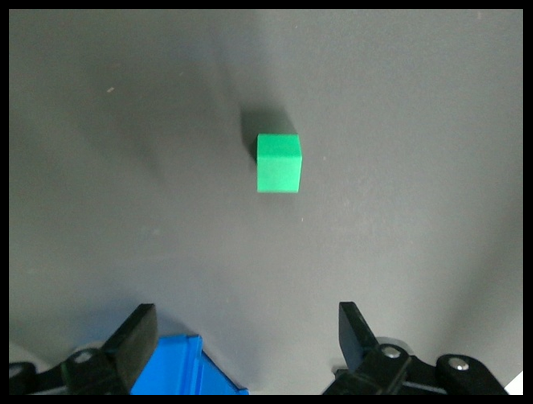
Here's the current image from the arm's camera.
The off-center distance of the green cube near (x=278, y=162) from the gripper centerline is 1.8 cm to the right.
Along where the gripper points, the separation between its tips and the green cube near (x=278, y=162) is 8.4 cm.
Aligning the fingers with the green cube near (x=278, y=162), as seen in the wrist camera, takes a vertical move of 8.8 cm up.
